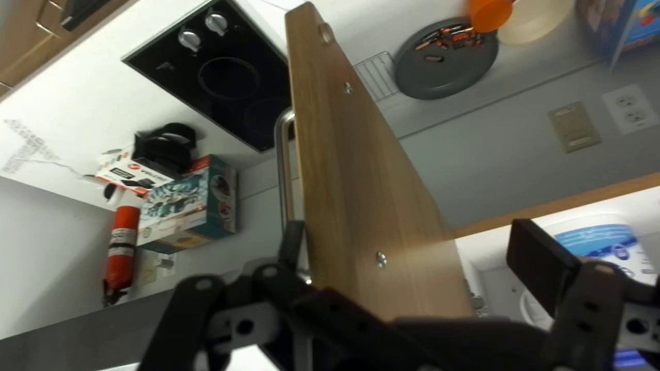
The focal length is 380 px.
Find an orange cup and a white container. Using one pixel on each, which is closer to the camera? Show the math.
Orange cup: pixel (487, 16), depth ≈ 73.6 cm
White container: pixel (603, 242), depth ≈ 51.9 cm
Comparison: 51.9 < 73.6
Closer: white container
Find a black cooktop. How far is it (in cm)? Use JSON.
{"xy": [227, 77], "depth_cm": 87.8}
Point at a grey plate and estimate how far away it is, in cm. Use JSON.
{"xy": [433, 85], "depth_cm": 95.4}
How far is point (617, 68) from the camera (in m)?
0.860
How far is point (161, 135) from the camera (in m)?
1.035
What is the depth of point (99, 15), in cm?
78.9
